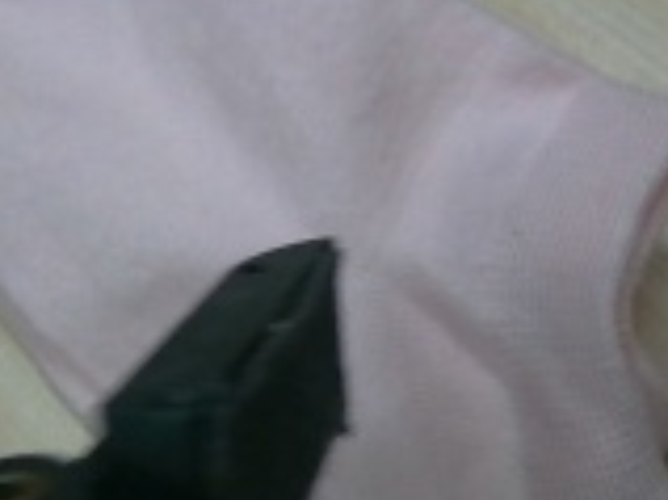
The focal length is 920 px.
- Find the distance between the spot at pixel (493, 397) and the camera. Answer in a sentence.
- From where the picture was taken, the spot at pixel (493, 397) is about 0.127 m away.
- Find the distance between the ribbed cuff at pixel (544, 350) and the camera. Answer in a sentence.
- From where the picture was taken, the ribbed cuff at pixel (544, 350) is about 0.121 m away.
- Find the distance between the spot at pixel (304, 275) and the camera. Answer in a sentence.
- From where the picture was taken, the spot at pixel (304, 275) is about 0.091 m away.
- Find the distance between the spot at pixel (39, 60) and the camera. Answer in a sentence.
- From where the picture was taken, the spot at pixel (39, 60) is about 0.169 m away.
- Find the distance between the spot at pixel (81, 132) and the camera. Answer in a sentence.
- From where the picture was taken, the spot at pixel (81, 132) is about 0.161 m away.
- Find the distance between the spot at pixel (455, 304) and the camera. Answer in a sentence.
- From where the picture was taken, the spot at pixel (455, 304) is about 0.127 m away.
